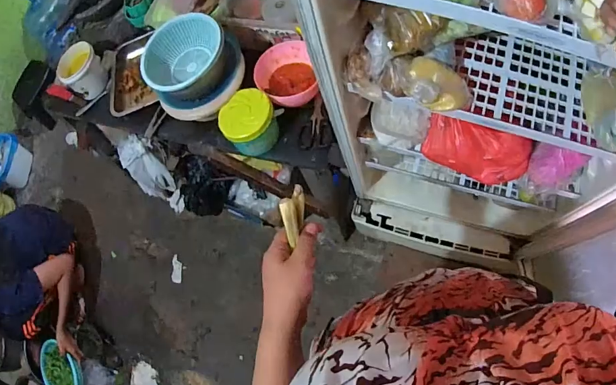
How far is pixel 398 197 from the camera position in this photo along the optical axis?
1140 millimetres

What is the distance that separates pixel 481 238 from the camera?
43.30 inches

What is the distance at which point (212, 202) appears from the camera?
4.305 ft

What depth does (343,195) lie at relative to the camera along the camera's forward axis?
52.46 inches

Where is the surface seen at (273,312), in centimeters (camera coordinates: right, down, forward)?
(-4.4, 13.7, 46.6)

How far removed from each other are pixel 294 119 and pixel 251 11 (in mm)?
292

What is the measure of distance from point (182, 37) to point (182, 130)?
8.50 inches

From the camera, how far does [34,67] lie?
2066 millimetres

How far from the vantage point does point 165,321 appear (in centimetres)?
151.4

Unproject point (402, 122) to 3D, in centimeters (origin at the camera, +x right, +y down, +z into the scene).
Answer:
(17.0, -12.8, 73.6)

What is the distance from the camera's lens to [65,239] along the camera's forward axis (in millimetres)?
1609

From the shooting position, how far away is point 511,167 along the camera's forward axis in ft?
2.214

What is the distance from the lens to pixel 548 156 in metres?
0.647

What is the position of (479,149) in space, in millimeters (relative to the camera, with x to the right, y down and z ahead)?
(290, -72, 660)
